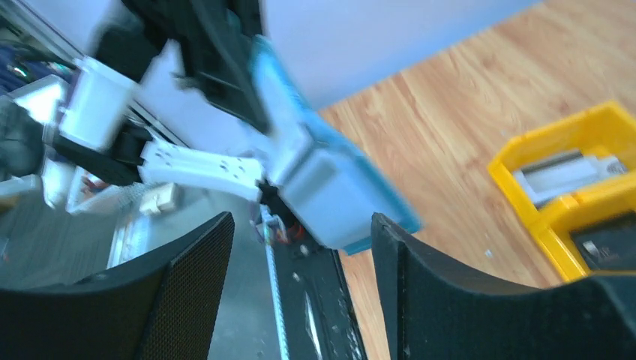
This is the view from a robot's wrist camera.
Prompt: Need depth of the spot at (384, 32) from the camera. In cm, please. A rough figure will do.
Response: About 74 centimeters.

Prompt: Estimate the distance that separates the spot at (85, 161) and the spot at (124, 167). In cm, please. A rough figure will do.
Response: Approximately 5 centimeters.

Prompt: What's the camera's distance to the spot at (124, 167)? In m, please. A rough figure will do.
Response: About 0.49 meters from the camera.

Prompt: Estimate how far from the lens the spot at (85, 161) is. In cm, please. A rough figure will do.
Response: About 47 centimeters.

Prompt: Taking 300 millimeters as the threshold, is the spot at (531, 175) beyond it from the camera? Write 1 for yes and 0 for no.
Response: 1

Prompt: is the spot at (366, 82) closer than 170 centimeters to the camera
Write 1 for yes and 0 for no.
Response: 1

